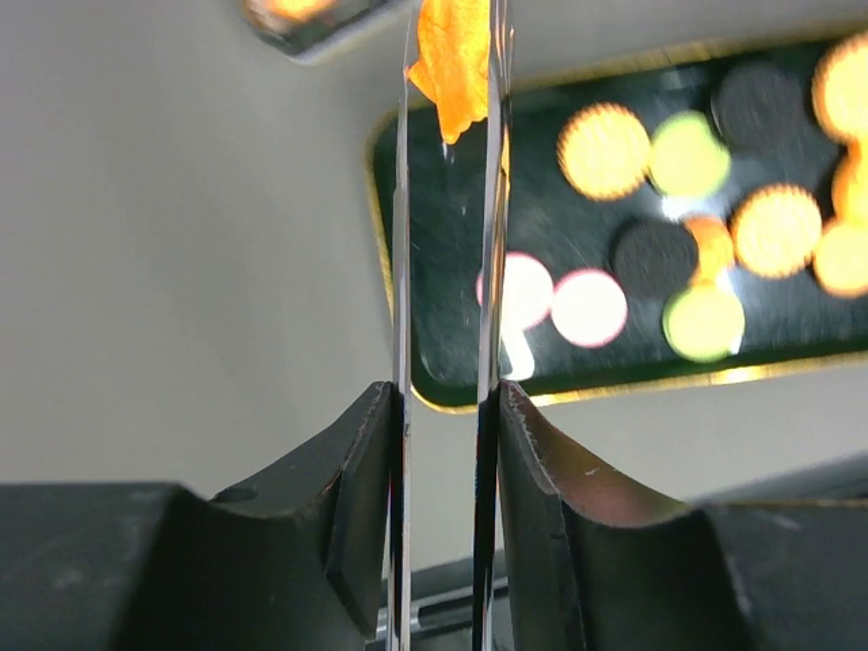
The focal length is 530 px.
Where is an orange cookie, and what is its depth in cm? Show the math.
Pixel: (779, 223)
Opposite edges: (776, 185), (776, 277)
Apparent size = 277 − 185 = 92 px
True size ≈ 5.2 cm
Distance = focal length × true size / apparent size = 530 × 5.2 / 92 = 30.0 cm
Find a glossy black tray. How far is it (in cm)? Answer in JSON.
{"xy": [800, 326], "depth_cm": 31.9}
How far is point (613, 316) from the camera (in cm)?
31.8
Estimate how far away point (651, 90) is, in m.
0.295
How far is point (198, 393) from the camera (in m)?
0.363
